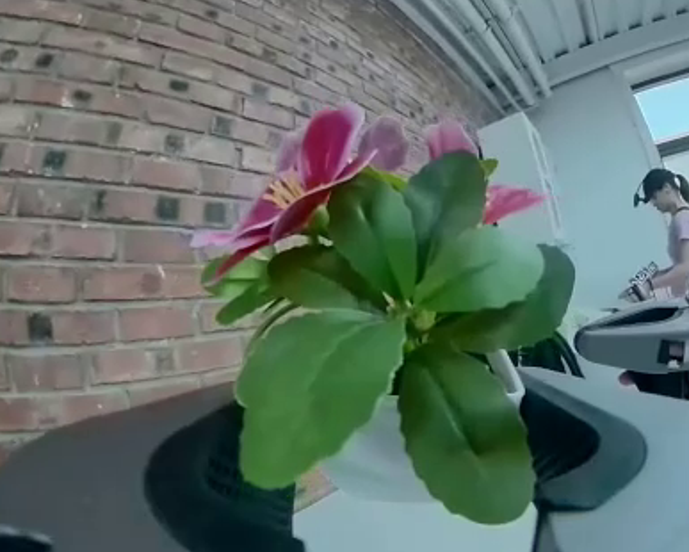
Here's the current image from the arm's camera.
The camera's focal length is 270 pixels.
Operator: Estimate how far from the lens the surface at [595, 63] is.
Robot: 119 centimetres
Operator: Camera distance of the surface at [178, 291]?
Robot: 42 centimetres
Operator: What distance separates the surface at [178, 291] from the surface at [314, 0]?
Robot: 94 centimetres
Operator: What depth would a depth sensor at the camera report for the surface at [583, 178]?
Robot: 153 centimetres
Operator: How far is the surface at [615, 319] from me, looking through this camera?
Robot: 15 centimetres
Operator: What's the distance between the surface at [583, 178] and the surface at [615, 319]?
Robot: 233 centimetres
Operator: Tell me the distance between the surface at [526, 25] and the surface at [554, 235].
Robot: 180 centimetres
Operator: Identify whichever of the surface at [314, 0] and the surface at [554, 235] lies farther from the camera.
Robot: the surface at [554, 235]
